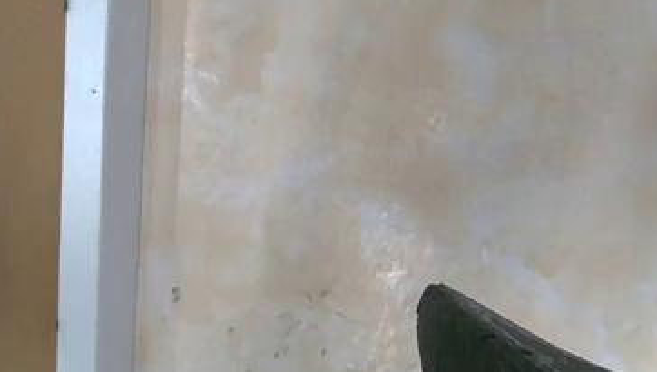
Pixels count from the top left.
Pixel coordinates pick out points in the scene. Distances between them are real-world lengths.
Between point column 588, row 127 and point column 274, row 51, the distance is 10.0 cm.
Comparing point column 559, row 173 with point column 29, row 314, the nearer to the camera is point column 559, row 173.
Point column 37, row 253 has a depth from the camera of 28.8 cm.
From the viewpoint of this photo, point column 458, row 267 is 25.2 cm away.
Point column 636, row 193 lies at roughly 23.2 cm from the camera.
